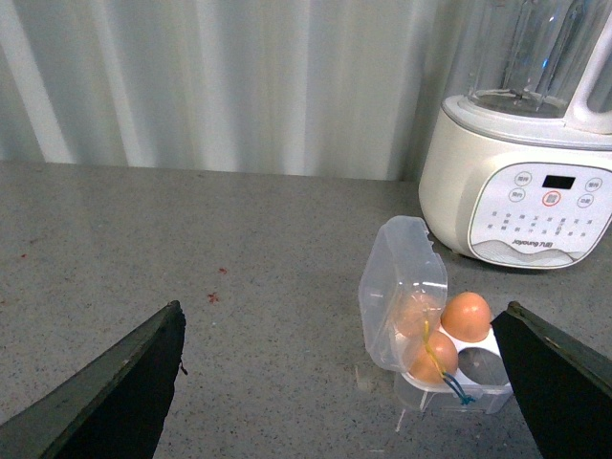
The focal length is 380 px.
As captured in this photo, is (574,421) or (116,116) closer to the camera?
(574,421)

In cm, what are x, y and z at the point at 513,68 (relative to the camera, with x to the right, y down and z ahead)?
(25.8, -20.8, 47.1)

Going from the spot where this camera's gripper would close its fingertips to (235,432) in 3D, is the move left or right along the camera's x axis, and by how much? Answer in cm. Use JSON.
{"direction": "left", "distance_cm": 6.2}

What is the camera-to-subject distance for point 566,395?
7.7 cm

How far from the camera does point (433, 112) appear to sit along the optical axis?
633mm

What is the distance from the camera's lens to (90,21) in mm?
584

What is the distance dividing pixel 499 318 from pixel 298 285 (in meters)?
0.344

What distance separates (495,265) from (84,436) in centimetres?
51.5

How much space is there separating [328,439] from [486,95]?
0.430 metres

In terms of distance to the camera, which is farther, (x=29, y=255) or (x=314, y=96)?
(x=314, y=96)

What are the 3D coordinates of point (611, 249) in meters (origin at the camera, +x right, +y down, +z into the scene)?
(0.433, 0.020, 0.535)

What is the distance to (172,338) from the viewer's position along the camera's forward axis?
0.299 feet

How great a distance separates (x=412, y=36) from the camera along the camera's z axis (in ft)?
1.860

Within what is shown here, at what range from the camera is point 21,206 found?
0.573 m

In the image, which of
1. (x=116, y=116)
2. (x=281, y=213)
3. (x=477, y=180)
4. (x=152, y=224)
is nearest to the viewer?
(x=477, y=180)

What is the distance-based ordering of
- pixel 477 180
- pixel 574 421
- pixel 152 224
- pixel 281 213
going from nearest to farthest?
pixel 574 421, pixel 477 180, pixel 152 224, pixel 281 213

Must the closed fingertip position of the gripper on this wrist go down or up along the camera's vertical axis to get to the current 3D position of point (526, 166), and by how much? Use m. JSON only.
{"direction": "up", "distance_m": 0.091}

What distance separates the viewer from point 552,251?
43.2 cm

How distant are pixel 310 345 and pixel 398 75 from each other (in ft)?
1.480

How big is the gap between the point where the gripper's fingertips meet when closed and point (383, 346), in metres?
0.205

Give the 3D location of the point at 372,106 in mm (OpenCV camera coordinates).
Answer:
(110, -211, 626)

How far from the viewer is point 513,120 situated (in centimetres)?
40.7

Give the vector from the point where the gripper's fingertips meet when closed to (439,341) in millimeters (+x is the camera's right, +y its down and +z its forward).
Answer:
(96, 62, 196)

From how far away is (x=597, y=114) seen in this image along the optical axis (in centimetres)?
39.7

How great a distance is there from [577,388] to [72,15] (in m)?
0.748

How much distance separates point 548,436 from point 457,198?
389 mm

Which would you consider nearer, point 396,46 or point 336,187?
point 396,46
